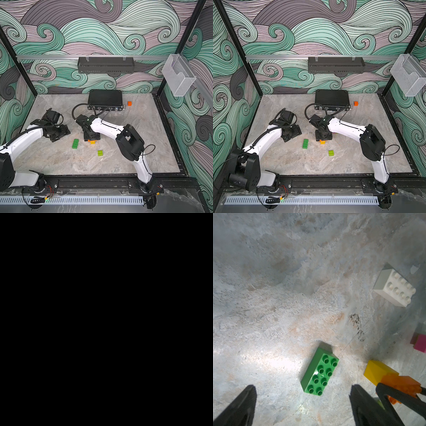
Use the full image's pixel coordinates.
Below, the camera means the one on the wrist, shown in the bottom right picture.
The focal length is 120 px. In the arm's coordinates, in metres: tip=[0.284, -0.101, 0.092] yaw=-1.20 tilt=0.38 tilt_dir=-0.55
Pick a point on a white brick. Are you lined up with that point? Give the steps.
White brick: pixel (395, 287)
Going straight down, the gripper lands at: (285, 344)
Gap right in the picture ≈ 0.169 m
Gap up in the picture ≈ 0.074 m
Picture right, in the arm's axes = (cos(yaw), sin(yaw)) = (cos(-1.20), sin(-1.20)) = (0.362, -0.932)
Picture up, in the arm's axes = (-sin(yaw), cos(yaw)) = (0.932, 0.362)
Move = gap right × picture right + gap up × picture up = 0.169 × (0.362, -0.932) + 0.074 × (0.932, 0.362) = (0.130, -0.131) m
Target = tip + move = (0.284, -0.101) + (0.130, -0.131) = (0.414, -0.232) m
Distance to move = √(0.130² + (-0.131)²) = 0.185 m
Lined up (within 0.02 m)? 0.185 ≥ 0.02, so no
